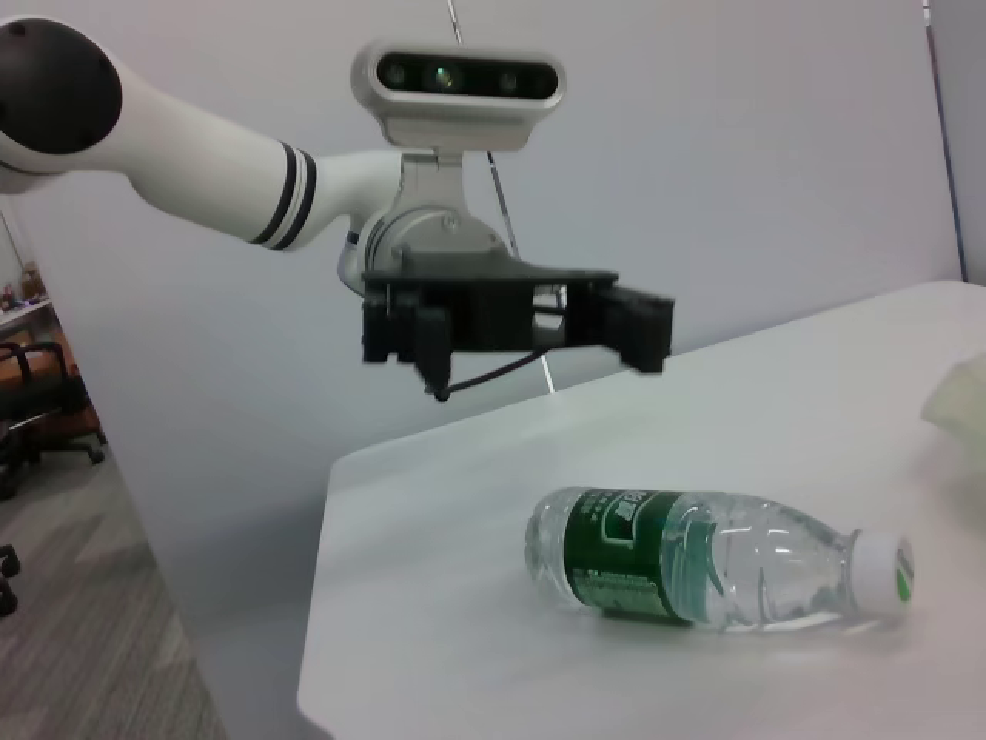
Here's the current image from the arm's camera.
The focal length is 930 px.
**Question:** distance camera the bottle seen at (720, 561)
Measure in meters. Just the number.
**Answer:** 0.408

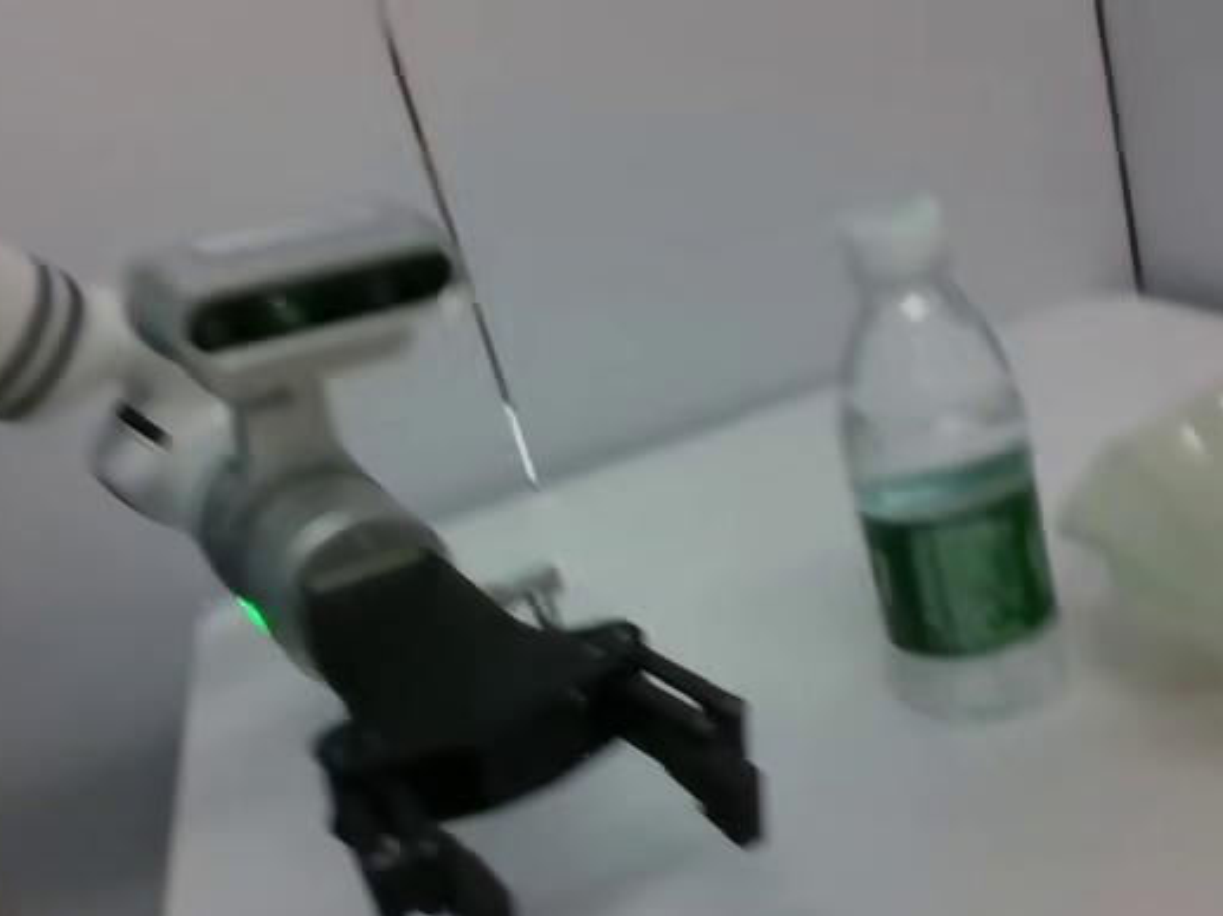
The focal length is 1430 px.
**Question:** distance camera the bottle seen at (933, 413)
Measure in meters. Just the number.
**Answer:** 0.455

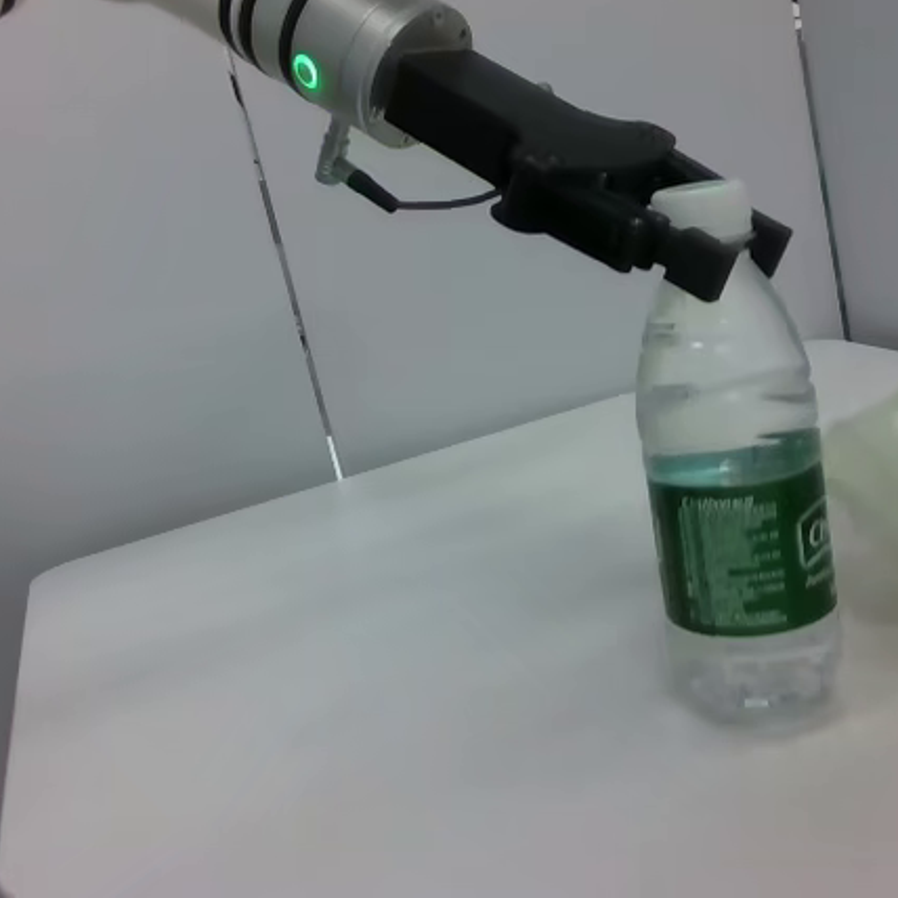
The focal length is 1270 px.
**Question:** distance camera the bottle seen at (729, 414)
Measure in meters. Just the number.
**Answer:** 0.417

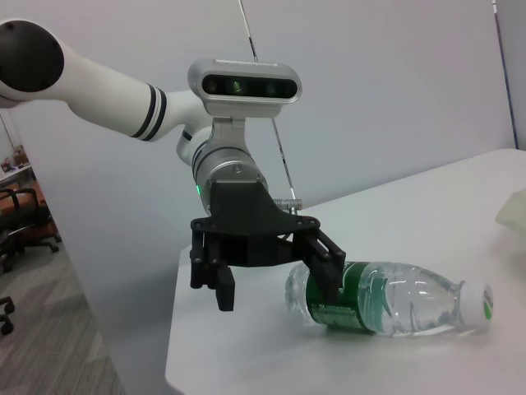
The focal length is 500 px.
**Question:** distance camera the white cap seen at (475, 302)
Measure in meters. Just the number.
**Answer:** 0.376

